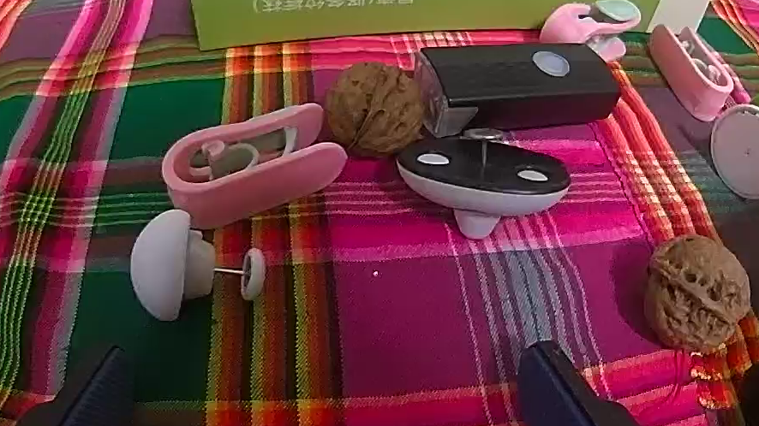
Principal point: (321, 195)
Prompt: position of the pink clip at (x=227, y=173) wrt camera, x right, y down, z forward, units meters?
Response: (-0.026, -0.009, 0.140)

